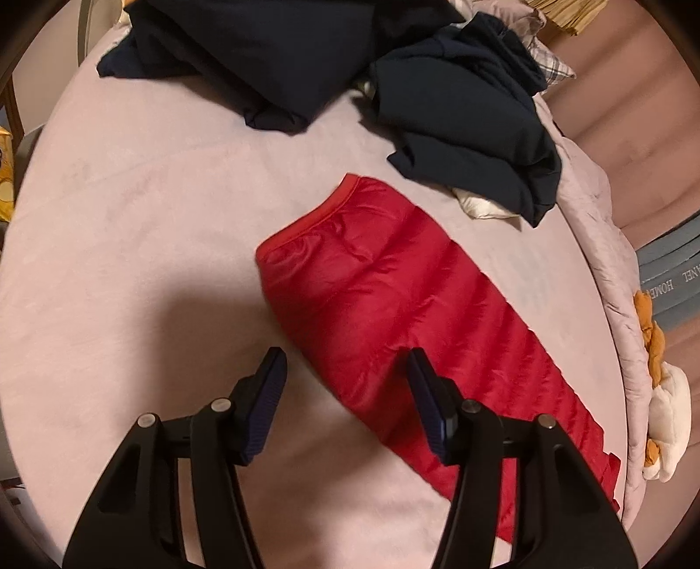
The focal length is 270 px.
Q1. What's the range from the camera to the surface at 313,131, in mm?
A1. It's 191 millimeters away.

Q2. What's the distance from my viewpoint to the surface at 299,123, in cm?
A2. 17.1 centimeters from the camera.

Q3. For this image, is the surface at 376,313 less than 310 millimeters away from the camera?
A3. Yes

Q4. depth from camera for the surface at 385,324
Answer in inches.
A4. Its depth is about 4.9 inches.

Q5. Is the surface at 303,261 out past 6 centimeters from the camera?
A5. Yes

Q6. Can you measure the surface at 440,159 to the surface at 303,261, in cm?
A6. I get 17.3 centimeters.

